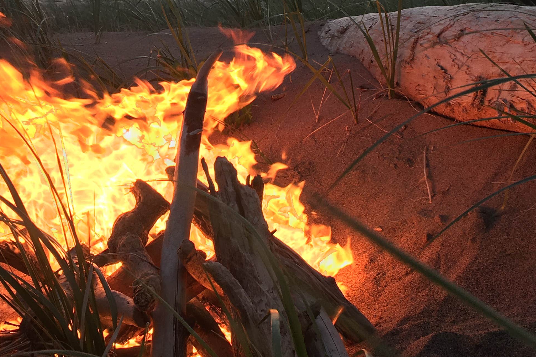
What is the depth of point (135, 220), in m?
2.92
